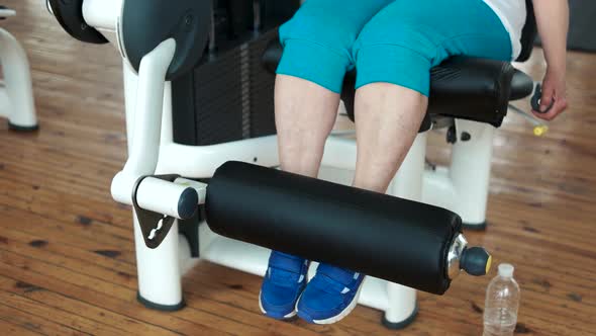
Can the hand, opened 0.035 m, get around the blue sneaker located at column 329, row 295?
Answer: nope
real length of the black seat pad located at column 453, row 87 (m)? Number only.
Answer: 0.46
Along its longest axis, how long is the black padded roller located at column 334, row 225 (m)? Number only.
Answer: 0.38
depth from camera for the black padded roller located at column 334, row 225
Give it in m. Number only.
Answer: 1.84
